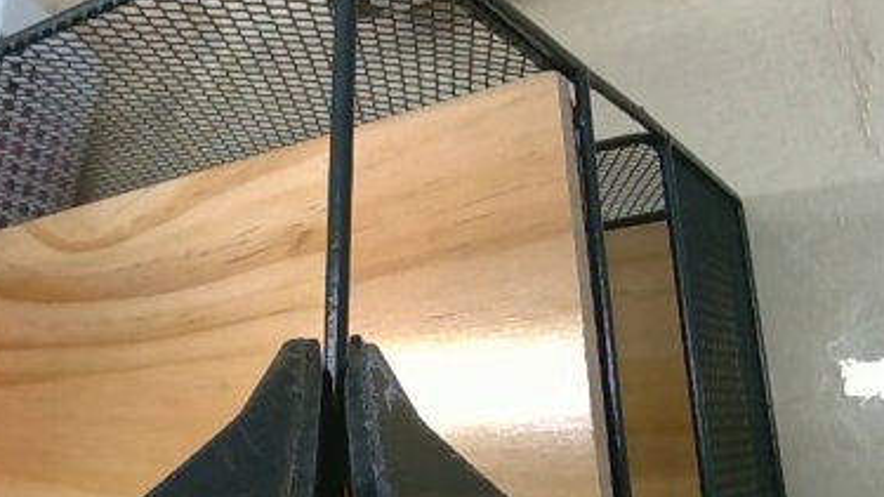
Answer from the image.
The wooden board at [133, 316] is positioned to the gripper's left.
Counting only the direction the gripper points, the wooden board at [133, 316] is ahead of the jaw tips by 0.079m.
